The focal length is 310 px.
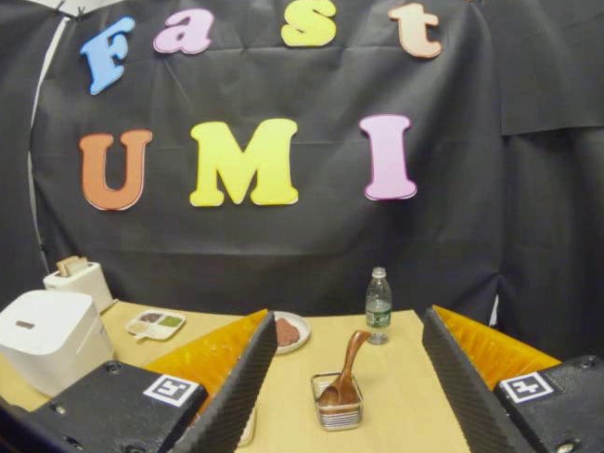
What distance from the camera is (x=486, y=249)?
92.5 centimetres

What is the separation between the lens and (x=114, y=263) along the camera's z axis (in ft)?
3.036

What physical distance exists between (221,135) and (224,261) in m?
0.470

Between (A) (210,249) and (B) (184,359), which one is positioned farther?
(A) (210,249)

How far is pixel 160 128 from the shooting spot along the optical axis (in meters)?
0.907

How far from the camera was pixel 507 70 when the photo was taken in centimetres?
73.4

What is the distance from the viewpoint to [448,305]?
978mm

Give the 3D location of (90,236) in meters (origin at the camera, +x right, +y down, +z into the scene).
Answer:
(-0.774, 0.063, 0.889)

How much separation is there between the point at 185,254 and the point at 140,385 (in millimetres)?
963

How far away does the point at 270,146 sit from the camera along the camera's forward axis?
36.70 inches

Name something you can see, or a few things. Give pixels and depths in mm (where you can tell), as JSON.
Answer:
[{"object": "wooden spoon", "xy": [350, 367], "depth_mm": 450}, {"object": "wire chopstick holder", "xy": [337, 410]}, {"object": "cooker", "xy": [51, 336]}]

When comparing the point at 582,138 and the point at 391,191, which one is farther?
the point at 391,191

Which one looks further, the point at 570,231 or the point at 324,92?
the point at 324,92

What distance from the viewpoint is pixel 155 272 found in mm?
964

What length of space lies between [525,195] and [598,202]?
303 millimetres

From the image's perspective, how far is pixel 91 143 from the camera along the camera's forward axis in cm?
85.6

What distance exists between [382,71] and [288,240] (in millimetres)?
721

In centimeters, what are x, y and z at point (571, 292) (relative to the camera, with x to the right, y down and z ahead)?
(75.0, 24.8, 58.0)
